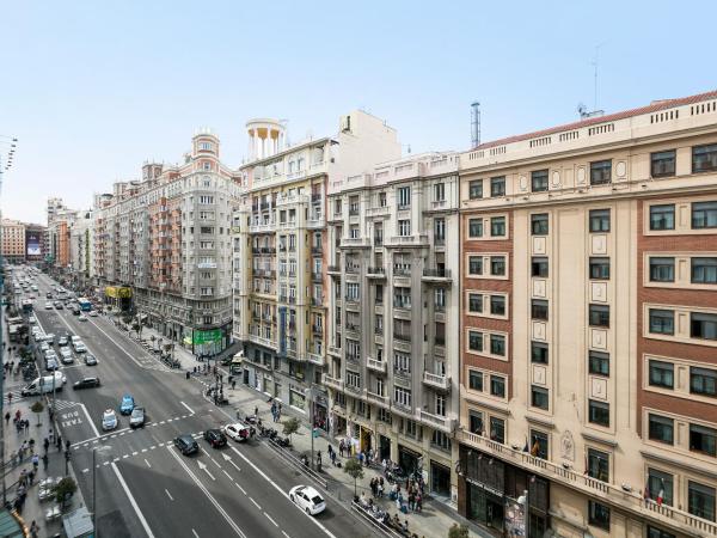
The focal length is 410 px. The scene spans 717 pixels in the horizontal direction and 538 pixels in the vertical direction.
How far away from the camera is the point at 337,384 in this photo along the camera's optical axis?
47531 mm

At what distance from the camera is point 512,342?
108ft

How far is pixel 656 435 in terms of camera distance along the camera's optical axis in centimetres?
2569

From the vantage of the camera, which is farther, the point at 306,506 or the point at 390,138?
the point at 390,138

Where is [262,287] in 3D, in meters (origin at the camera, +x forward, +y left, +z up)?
(63.03, 14.92, -2.87)

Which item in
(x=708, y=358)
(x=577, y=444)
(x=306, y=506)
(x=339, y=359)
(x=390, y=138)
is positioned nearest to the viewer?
(x=708, y=358)

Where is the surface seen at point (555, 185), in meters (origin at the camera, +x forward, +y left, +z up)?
(30.20, -14.61, 6.17)

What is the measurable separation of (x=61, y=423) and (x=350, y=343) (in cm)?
3872

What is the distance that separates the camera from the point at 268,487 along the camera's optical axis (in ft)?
127

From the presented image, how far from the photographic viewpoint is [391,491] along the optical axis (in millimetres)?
38156

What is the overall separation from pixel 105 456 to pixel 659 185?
183 ft

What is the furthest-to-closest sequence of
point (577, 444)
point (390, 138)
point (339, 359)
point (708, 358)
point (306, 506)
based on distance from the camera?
point (390, 138), point (339, 359), point (306, 506), point (577, 444), point (708, 358)

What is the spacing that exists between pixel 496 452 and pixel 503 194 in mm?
20835

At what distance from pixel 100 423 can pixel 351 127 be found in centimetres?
5031

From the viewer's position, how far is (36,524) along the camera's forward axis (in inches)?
1276

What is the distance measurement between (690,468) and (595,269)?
12881 millimetres

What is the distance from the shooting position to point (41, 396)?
59188 mm

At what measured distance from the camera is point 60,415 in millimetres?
53844

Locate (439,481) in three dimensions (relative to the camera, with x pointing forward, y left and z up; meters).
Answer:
(38.47, -7.64, -20.08)

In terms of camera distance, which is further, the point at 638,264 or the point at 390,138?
the point at 390,138

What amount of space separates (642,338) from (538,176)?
13462 mm

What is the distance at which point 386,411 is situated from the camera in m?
42.9

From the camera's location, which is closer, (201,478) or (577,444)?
(577,444)
